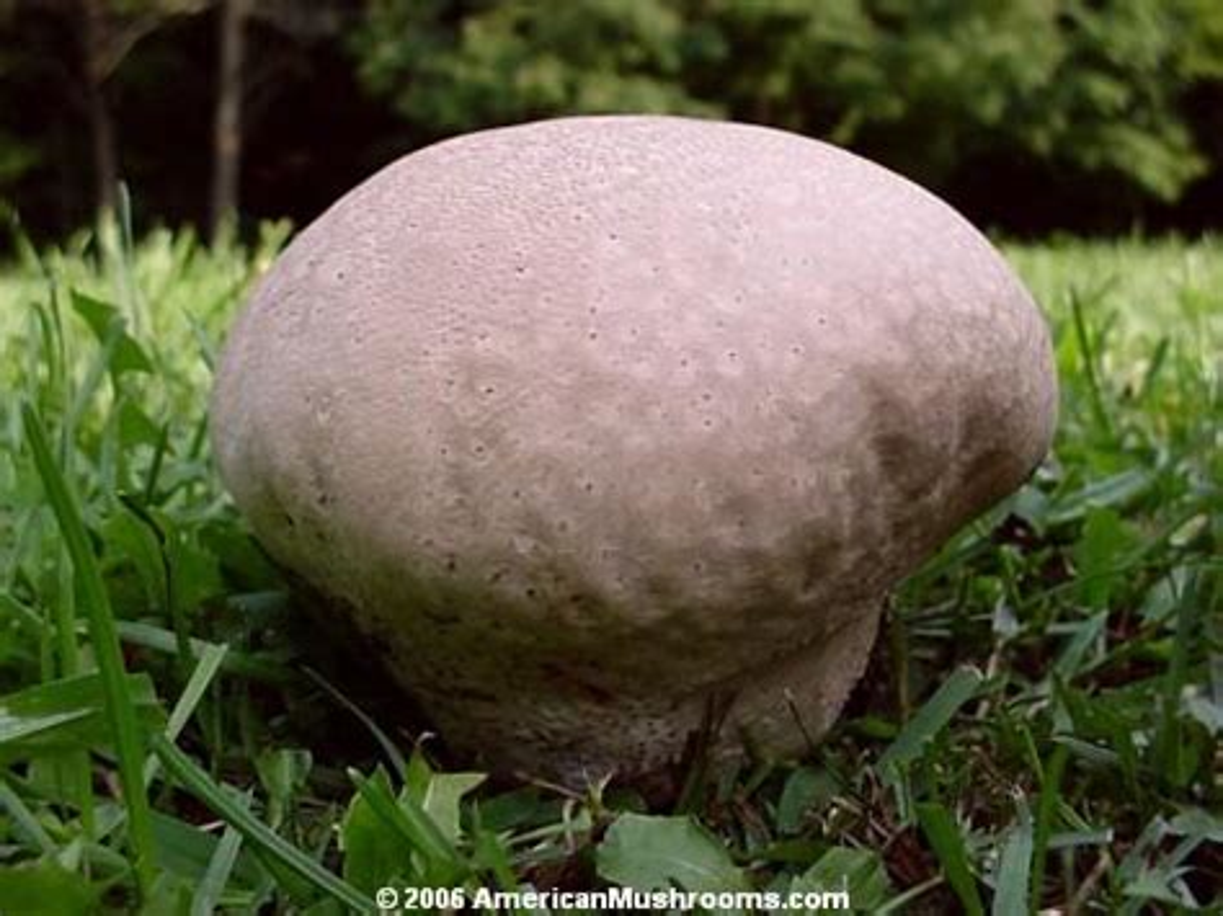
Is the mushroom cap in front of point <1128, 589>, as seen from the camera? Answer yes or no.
Yes.
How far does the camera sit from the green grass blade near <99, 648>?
Roughly 395 millimeters.
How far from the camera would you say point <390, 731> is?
Roughly 487 millimeters.
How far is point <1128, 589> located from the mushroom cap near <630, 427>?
Roughly 172 millimeters.
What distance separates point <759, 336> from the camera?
Roughly 428 millimeters.
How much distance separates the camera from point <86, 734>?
Roughly 425 millimeters.
